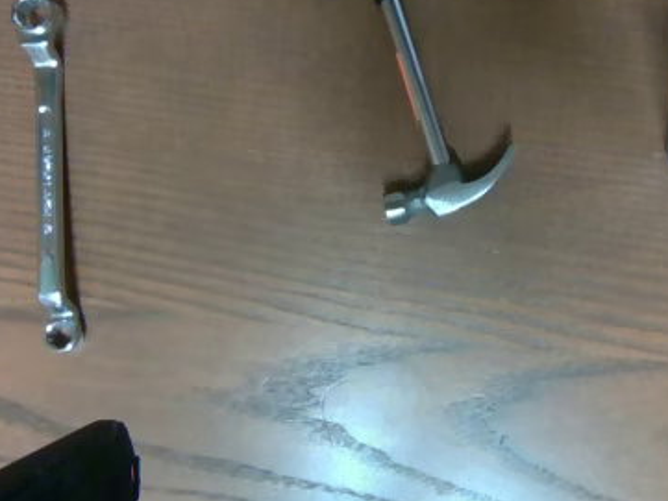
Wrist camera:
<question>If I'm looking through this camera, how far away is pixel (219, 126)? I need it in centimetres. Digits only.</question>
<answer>29.7</answer>
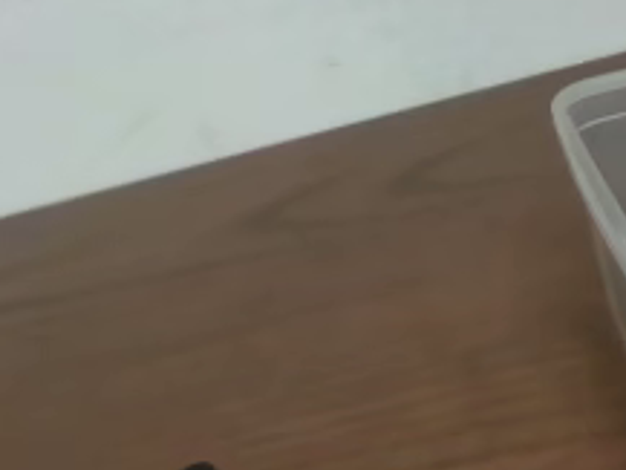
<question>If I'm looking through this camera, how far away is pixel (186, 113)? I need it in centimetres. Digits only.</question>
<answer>61.1</answer>
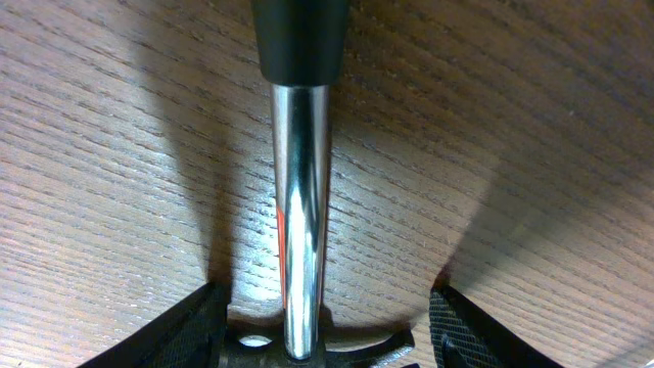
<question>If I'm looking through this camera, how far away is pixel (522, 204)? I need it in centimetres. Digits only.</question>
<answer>7.7</answer>
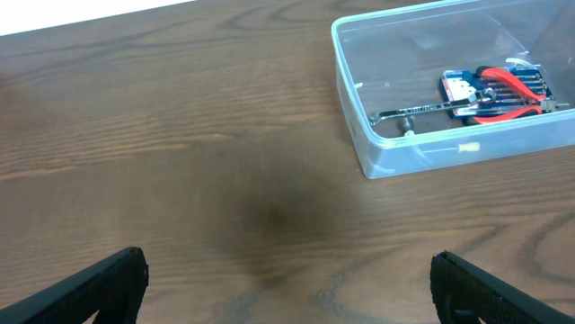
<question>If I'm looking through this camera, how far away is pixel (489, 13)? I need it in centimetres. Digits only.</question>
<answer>36.6</answer>
